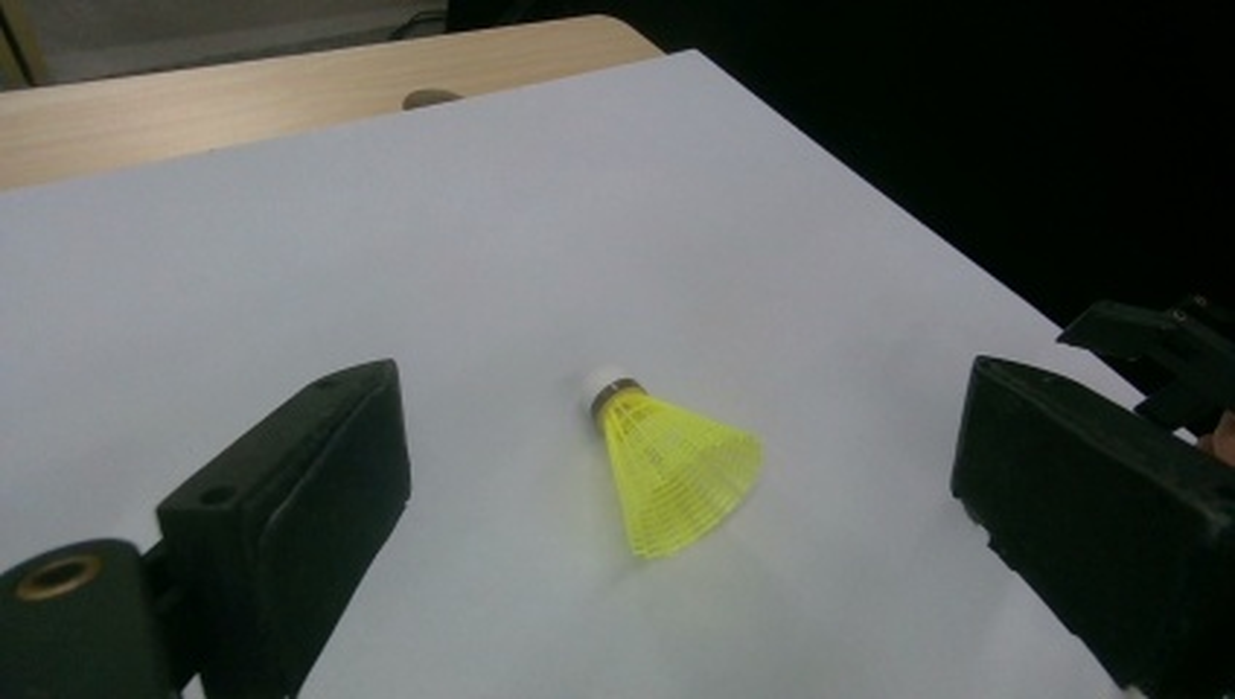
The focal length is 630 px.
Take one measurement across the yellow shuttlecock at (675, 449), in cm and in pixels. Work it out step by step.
Physical size ≈ 5.2 cm
Edge pixels: (613, 468), (739, 431)
Apparent size = √((739 − 613)² + (468 − 431)²) = 131 px
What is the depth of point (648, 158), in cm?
43.5
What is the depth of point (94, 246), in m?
0.27
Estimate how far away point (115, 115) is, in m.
0.35
